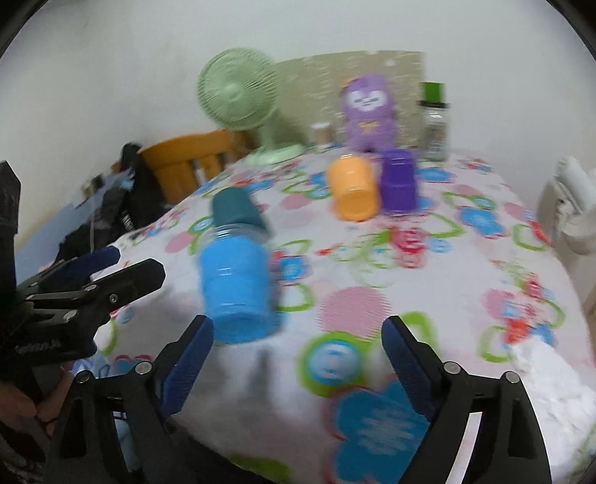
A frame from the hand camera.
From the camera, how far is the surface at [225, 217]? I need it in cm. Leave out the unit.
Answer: 27
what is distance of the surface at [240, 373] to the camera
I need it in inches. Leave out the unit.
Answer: 6
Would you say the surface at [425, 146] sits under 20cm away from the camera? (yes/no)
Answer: No
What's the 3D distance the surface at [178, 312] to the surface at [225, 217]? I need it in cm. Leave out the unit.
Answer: 12
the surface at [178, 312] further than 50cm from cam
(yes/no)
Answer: No
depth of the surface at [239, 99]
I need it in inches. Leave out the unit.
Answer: 18
